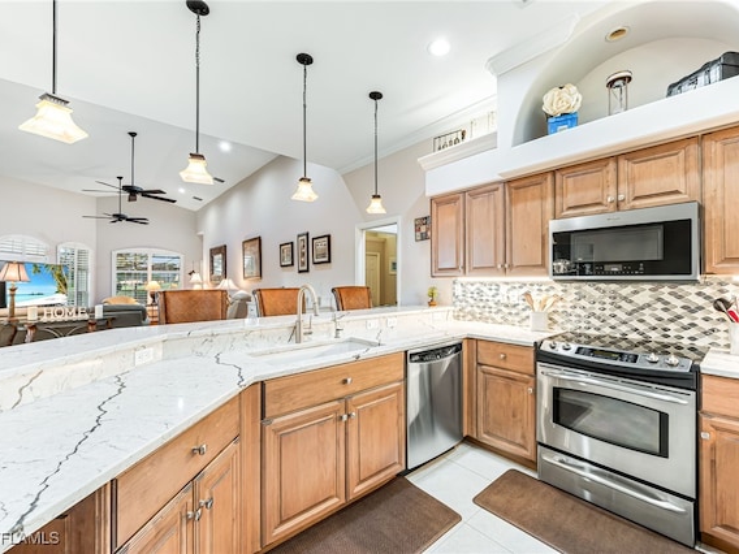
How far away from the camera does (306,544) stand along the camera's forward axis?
1750 millimetres

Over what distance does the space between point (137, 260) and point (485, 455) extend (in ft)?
34.8

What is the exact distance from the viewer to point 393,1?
79.1 inches

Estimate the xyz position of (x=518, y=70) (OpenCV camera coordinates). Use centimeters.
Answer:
(115, -158, 249)

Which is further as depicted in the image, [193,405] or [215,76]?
[215,76]

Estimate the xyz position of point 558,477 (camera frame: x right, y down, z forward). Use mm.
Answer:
(1230, 1298, 2080)

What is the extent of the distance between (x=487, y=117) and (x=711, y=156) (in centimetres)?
183

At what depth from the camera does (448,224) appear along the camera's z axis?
311cm

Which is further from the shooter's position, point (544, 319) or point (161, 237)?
point (161, 237)

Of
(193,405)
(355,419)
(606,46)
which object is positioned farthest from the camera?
(606,46)

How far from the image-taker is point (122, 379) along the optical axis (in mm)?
1477

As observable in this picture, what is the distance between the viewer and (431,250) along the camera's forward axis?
3335mm

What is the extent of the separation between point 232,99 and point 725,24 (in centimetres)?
359

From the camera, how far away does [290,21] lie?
7.19 ft

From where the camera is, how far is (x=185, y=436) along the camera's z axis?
1115 millimetres

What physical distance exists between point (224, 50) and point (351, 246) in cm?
287

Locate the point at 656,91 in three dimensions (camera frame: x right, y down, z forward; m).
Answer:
(2.02, -1.30, 2.22)

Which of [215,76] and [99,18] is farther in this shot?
[215,76]

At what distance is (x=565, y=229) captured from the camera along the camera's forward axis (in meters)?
2.26

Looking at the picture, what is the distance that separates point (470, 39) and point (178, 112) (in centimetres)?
278

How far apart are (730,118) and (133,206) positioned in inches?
466

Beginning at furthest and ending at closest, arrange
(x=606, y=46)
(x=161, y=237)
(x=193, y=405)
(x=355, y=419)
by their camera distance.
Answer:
(x=161, y=237), (x=606, y=46), (x=355, y=419), (x=193, y=405)

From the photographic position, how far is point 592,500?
1.93 metres
